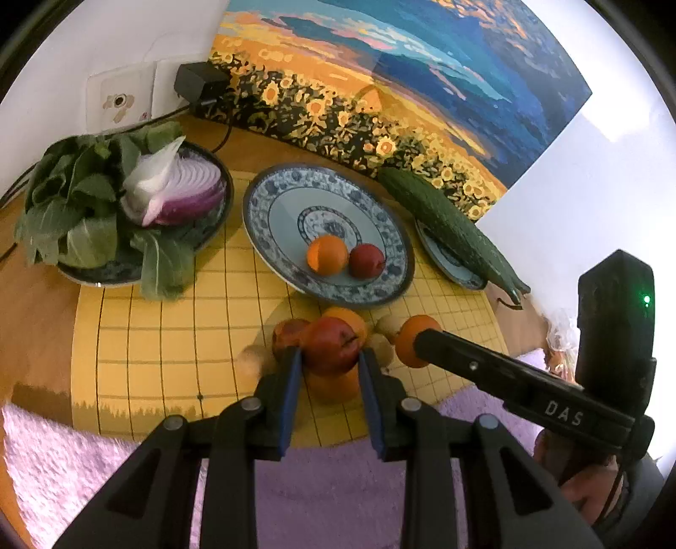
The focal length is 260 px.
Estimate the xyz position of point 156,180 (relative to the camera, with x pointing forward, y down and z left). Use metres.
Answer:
(0.131, -0.069, 0.110)

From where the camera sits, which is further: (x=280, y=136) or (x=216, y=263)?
(x=280, y=136)

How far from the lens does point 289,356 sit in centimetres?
11.1

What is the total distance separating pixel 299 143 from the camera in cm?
32.3

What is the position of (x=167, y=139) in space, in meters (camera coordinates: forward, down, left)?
(0.173, -0.135, 0.145)

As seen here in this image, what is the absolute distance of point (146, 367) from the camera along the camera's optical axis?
5.00 inches

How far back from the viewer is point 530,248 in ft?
1.279

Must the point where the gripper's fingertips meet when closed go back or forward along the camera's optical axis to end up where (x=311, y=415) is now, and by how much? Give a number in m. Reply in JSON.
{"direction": "forward", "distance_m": 0.028}

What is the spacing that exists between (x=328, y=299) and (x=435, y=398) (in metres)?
0.136

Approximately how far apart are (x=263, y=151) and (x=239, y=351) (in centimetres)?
25.5

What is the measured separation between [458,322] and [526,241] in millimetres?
290

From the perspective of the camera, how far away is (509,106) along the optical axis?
0.224 m

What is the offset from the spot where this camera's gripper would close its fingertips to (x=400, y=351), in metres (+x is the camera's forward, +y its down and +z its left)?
(0.030, 0.007, -0.048)

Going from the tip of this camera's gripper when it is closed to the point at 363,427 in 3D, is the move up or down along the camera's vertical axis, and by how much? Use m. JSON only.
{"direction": "down", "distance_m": 0.067}

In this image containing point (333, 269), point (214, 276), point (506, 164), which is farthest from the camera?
point (506, 164)

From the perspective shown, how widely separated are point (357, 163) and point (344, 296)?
23.5cm

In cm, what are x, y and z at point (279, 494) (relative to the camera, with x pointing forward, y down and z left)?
(11.4, 12.2, 2.8)

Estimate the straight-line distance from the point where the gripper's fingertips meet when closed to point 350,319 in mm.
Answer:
48

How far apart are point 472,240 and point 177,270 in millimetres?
328

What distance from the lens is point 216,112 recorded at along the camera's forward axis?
0.910 ft

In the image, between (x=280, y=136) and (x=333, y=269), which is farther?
(x=280, y=136)

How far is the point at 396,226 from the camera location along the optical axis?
282 millimetres

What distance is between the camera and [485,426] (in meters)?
0.061

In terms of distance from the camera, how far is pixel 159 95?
0.683ft

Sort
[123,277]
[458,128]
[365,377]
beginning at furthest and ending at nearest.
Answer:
[458,128] → [123,277] → [365,377]

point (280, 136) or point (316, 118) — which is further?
point (280, 136)

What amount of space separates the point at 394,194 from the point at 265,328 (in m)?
0.224
